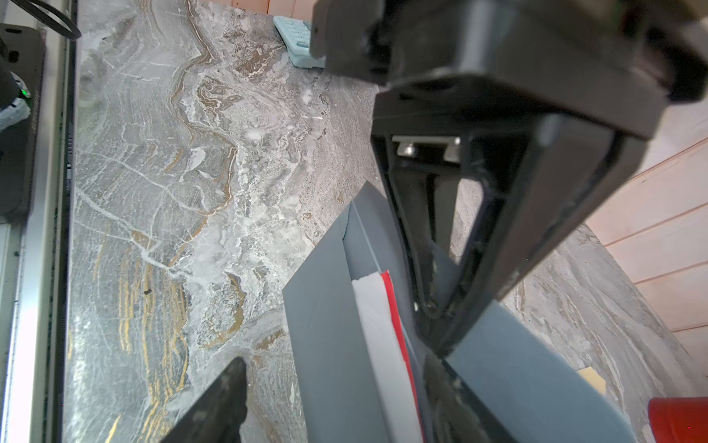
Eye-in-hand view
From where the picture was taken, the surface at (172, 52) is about 12.2 inches away.
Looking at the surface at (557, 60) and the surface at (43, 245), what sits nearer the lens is the surface at (557, 60).
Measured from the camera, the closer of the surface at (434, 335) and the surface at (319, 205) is the surface at (434, 335).
